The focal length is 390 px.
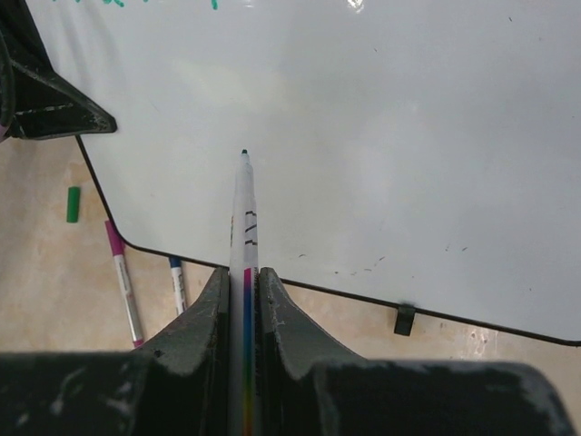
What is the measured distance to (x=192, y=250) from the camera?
377mm

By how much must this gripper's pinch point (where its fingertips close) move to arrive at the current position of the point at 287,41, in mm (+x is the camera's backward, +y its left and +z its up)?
(-86, -14, 127)

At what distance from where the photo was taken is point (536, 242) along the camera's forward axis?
0.27 metres

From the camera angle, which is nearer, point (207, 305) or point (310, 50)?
point (207, 305)

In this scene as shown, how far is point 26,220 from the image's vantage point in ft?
1.49

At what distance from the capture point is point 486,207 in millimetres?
266

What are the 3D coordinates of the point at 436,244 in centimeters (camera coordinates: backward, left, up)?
(-29.7, -10.6, -2.0)

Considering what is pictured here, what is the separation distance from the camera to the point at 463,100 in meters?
0.23

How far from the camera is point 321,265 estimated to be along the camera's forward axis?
342 mm

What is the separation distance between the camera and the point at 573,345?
0.31m

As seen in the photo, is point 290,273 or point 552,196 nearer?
point 552,196

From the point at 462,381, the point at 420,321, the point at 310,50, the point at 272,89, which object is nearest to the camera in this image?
the point at 462,381

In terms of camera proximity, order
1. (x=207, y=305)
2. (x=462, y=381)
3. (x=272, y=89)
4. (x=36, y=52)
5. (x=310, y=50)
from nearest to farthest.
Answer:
(x=462, y=381)
(x=207, y=305)
(x=310, y=50)
(x=272, y=89)
(x=36, y=52)

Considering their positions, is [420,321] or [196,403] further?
[420,321]

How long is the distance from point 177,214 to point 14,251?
256mm

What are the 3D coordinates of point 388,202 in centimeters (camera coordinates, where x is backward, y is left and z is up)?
(-28.8, -7.0, 1.1)

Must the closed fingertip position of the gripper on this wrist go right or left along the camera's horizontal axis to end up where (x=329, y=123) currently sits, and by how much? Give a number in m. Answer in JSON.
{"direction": "right", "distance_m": 0.041}

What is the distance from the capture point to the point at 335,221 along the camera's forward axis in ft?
1.03

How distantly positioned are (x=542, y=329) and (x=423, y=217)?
132 mm

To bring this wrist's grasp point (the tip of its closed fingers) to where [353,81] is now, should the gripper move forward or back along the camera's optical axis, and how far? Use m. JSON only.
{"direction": "forward", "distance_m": 0.089}

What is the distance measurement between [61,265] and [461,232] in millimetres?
416

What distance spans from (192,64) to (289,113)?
74mm

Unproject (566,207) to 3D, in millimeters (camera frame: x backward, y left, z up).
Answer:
(-245, -163, 6)

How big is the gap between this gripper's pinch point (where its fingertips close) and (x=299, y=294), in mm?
229

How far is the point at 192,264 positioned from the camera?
398 mm

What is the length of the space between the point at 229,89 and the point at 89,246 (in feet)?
0.90

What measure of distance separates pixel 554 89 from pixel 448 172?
7.0 centimetres
